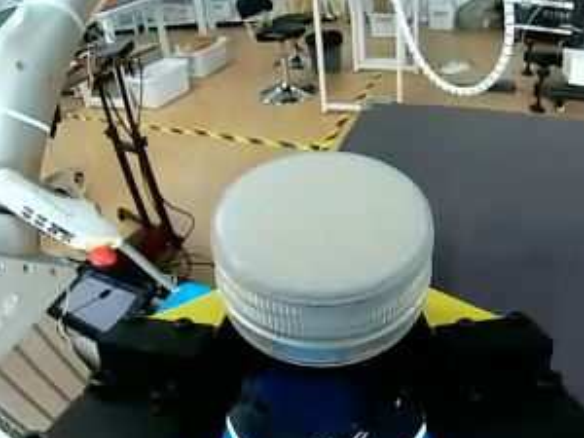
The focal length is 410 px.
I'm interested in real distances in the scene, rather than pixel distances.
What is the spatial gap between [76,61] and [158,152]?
110.2 centimetres

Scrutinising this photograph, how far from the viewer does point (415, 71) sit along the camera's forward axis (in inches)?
102.54

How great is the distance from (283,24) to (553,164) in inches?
90.54

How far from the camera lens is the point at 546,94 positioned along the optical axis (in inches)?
74.92

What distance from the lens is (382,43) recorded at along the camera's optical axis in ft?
9.498

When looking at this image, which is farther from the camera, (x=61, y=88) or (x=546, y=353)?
(x=61, y=88)

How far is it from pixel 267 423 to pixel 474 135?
45.9cm

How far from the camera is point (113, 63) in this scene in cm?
100.7

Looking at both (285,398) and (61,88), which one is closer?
(285,398)

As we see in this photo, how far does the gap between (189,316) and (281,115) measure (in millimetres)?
2243

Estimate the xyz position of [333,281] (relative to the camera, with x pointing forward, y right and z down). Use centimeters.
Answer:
(7.2, 0.7, 1.1)

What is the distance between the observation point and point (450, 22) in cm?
331.4

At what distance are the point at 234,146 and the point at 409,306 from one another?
2054mm

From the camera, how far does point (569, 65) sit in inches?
71.60

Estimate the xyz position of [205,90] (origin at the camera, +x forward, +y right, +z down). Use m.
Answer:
(2.740, -0.620, -0.875)

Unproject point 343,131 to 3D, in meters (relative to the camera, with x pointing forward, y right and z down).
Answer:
(2.034, 0.259, -0.441)

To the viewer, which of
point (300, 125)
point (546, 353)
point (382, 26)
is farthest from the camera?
point (382, 26)

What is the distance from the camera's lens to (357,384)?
89 mm

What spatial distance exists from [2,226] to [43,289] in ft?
0.270

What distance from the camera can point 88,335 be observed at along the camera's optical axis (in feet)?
2.543

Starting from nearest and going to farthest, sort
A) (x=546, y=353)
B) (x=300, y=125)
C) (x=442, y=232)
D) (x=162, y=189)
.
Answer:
(x=546, y=353) → (x=442, y=232) → (x=162, y=189) → (x=300, y=125)

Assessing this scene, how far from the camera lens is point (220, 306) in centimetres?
10.5

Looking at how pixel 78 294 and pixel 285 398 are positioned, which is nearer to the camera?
pixel 285 398
